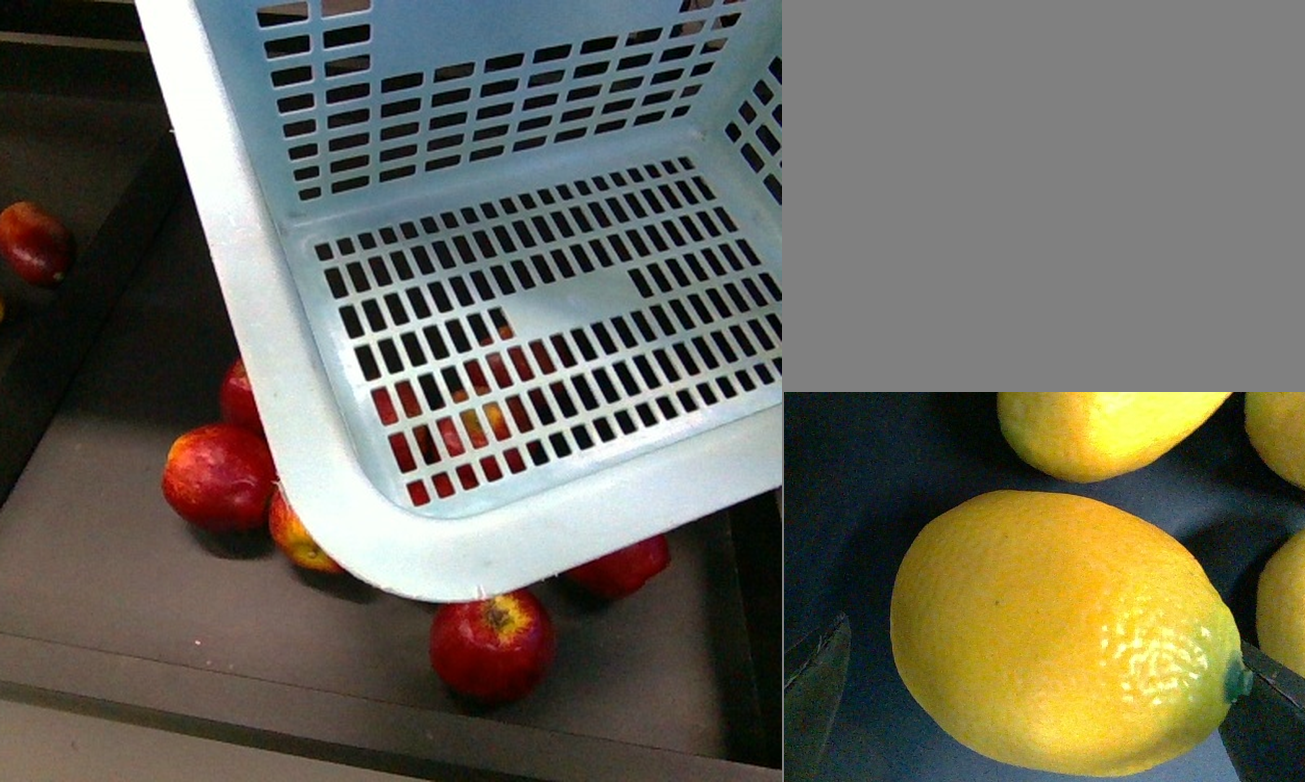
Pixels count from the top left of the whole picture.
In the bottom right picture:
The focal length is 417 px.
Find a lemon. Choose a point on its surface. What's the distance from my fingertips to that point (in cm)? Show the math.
Where the fingertips would meet: at (1018, 630), depth ≈ 10.0 cm
Lemon: at (1058, 631), depth ≈ 7.5 cm
Ahead = object depth - fingertip depth = 7.5 - 10.0 = -2.5 cm
Right of the fingertips ≈ 0.5 cm
Down from the fingertips ≈ -0.5 cm
Total distance = √(ahead² + right² + down²) = √((-2.5)² + 0.5² + (-0.5)²) = 2.6 cm
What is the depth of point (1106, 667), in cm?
7.3
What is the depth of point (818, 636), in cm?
8.7
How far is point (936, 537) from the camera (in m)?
0.098
